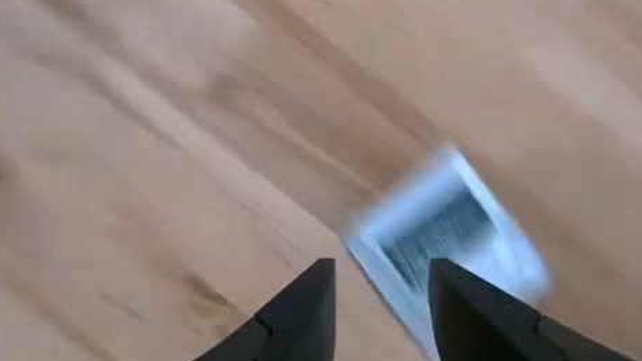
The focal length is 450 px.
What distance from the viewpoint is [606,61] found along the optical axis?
0.497 ft

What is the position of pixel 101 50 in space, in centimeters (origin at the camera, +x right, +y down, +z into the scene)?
(-8.2, -4.9, 17.4)

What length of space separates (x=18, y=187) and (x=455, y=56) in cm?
17.0

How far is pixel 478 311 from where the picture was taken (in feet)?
0.24

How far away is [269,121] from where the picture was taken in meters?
0.17

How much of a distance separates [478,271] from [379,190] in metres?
0.04

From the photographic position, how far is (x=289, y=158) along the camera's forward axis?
164 mm

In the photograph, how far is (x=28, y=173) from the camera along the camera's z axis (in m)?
0.18

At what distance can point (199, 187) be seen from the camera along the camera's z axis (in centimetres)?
16.7

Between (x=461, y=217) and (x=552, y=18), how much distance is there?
0.251 ft

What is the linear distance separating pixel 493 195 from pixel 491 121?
26mm

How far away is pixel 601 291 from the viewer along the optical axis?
0.15 metres

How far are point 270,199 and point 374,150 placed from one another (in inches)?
1.63

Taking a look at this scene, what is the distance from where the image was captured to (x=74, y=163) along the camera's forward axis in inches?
6.84

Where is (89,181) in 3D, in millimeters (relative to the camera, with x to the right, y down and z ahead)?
(-87, 1, 173)

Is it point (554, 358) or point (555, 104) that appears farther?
point (555, 104)

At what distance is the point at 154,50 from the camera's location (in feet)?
0.56

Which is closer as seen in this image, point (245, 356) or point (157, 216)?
point (245, 356)

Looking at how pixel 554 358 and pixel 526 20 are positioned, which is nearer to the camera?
pixel 554 358

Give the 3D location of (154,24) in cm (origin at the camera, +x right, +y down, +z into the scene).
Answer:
(-6.2, -5.8, 17.2)

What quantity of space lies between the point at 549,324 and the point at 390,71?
11.1cm
